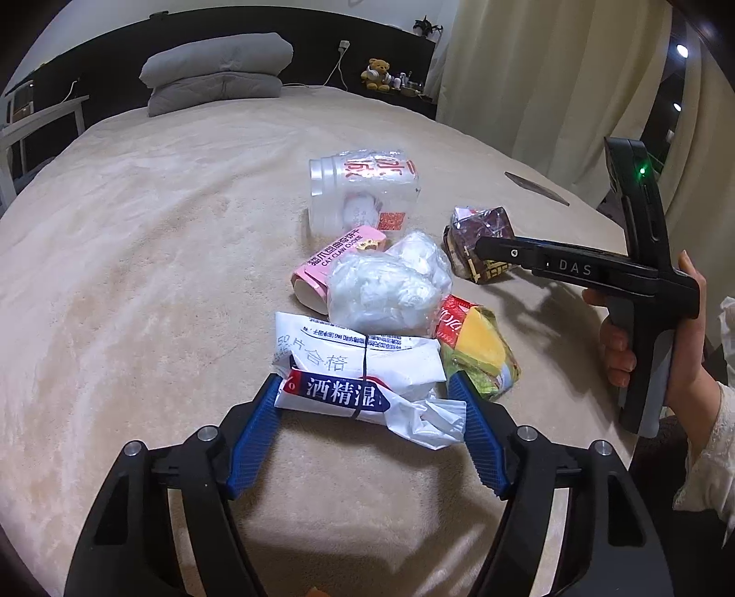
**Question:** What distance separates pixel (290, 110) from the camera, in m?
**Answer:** 0.621 meters

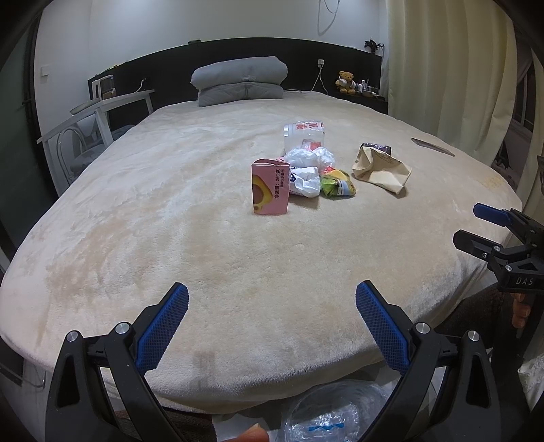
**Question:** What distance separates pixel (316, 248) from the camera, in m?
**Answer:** 0.216 meters

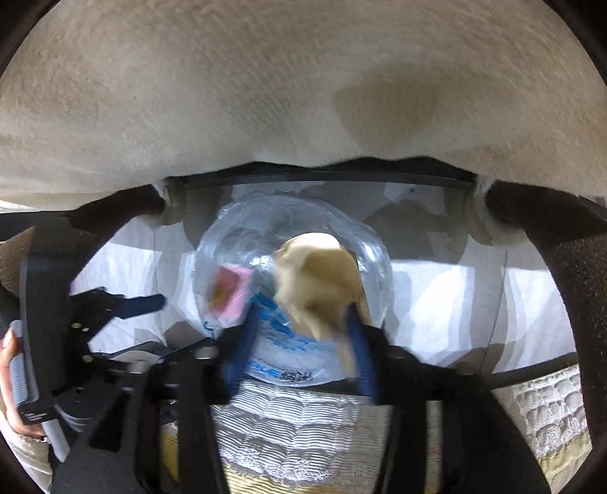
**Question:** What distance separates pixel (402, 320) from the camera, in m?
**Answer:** 0.333 meters

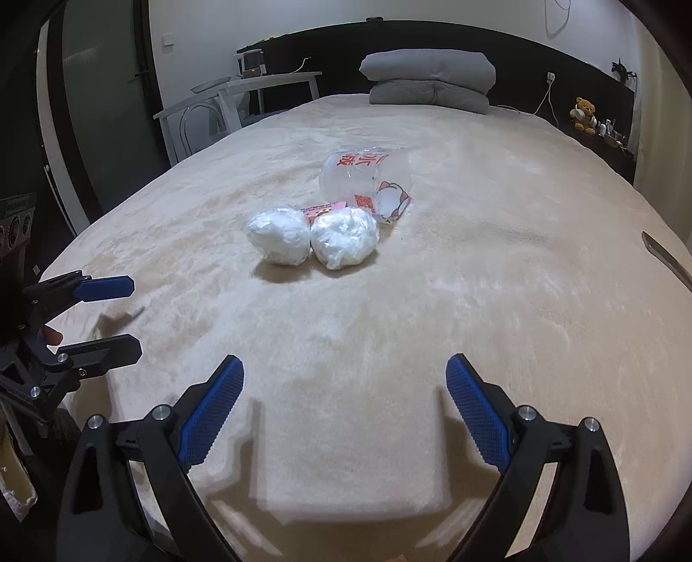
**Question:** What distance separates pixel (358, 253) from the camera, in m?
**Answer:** 0.195 meters

